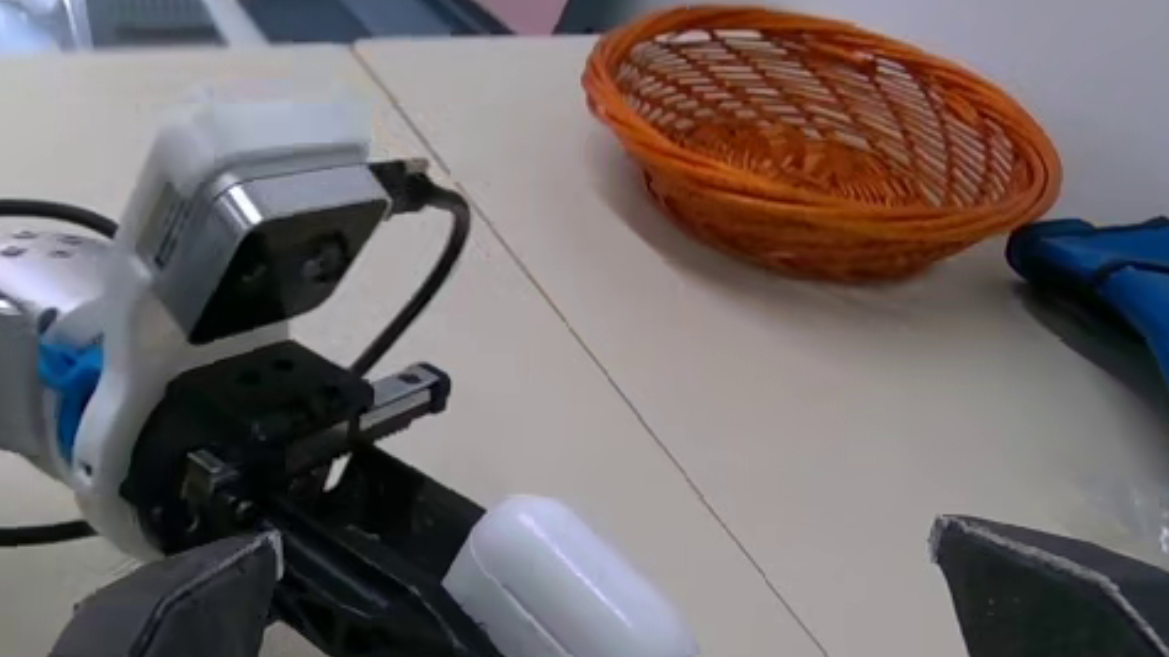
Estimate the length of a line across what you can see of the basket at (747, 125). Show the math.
Actual span: about 24.7 cm
Opposite edges: (587, 72), (1029, 219)
Apparent span = sqrt((1029 - 587)^2 + (219 - 72)^2) = 466 px
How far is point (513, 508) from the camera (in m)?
0.189
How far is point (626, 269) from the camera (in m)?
0.515
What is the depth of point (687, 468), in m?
0.413
